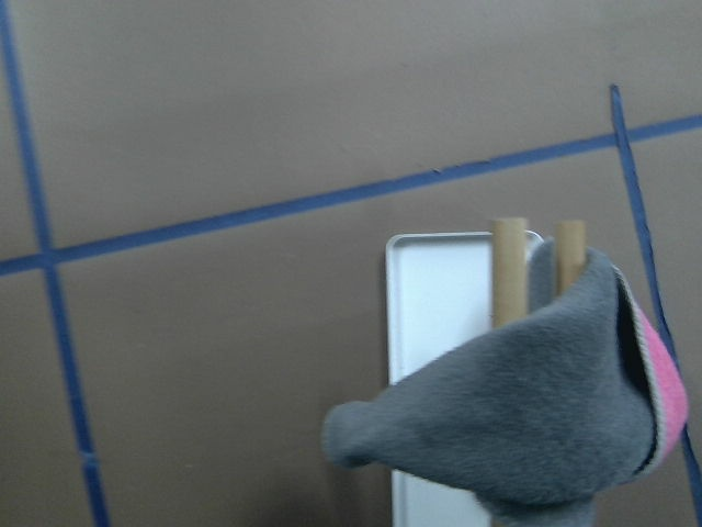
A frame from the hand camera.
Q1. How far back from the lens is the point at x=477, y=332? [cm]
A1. 35.1 centimetres.

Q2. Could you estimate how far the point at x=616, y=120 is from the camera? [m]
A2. 0.361 metres.

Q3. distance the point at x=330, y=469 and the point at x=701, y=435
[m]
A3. 0.263 metres.

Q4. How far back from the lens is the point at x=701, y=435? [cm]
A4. 35.9 centimetres.

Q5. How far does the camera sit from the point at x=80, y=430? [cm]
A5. 33.3 centimetres.

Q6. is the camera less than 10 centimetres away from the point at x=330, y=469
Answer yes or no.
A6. No.

